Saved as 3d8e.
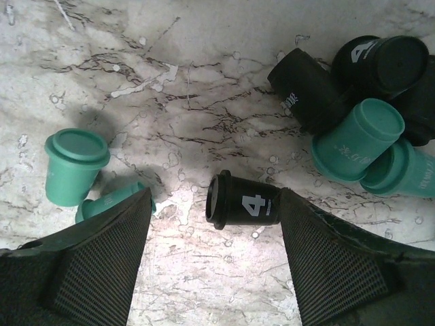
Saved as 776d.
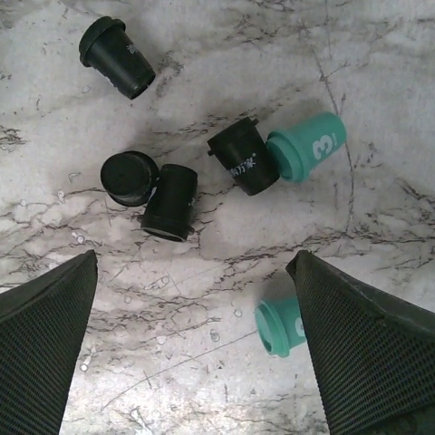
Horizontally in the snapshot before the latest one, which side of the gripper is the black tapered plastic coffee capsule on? right
